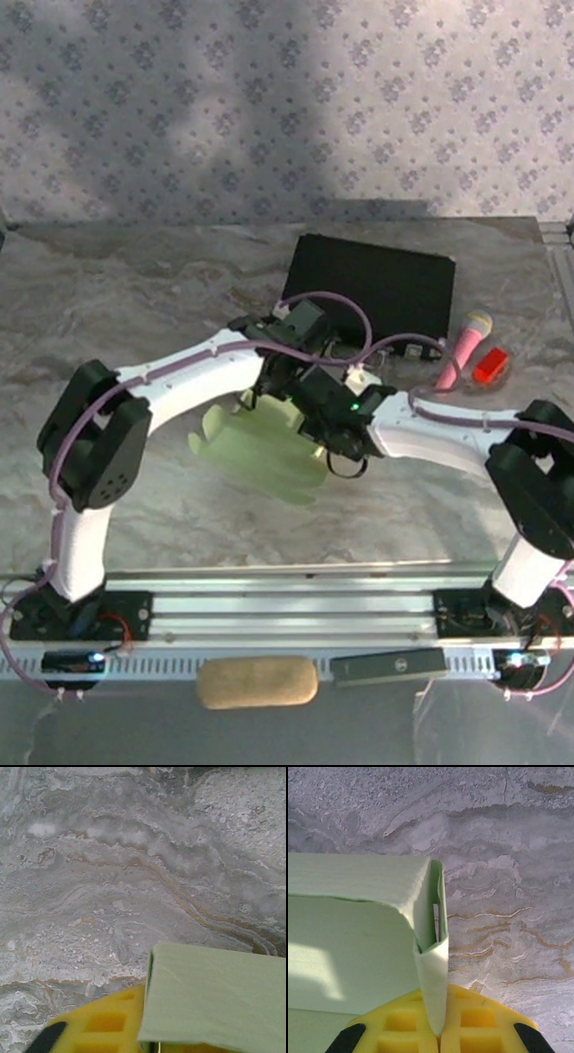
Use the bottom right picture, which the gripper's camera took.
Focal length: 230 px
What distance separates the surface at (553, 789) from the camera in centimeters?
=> 10.8
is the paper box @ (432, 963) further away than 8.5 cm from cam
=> no
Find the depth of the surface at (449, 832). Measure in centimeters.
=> 12.4
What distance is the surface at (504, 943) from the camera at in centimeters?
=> 11.8
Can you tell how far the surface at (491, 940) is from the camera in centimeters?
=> 12.0
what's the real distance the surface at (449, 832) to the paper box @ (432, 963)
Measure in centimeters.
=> 8.6
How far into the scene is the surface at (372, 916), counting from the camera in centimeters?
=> 12.2
